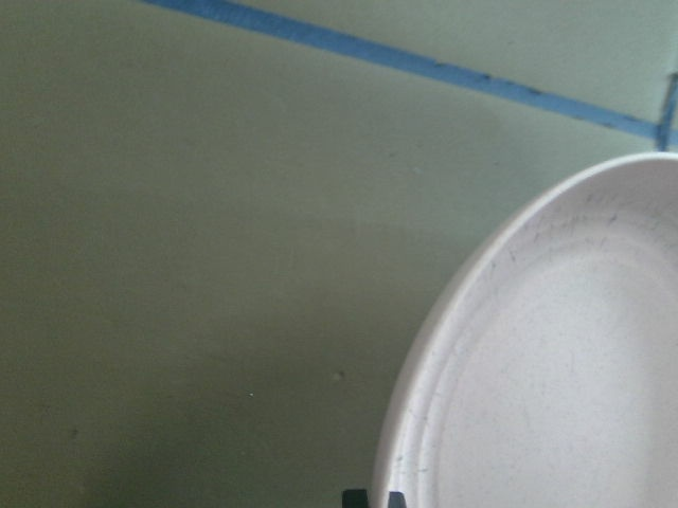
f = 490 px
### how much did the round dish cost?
i can't tell its price from a photo.

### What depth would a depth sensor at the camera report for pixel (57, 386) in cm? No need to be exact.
21

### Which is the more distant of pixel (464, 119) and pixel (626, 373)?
pixel (464, 119)

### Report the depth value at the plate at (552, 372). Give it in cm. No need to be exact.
21

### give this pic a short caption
pale plate above a blue-lined surface

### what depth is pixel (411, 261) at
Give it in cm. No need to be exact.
26

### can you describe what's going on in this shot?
a pale, pinkish-white round plate fills the right side, cut off by the edge of the frame. behind it is a dull grey-green surface with a few small marks and a blue line running across the top. the picture is fairly blurry and no food is visible on the part of the plate that shows.

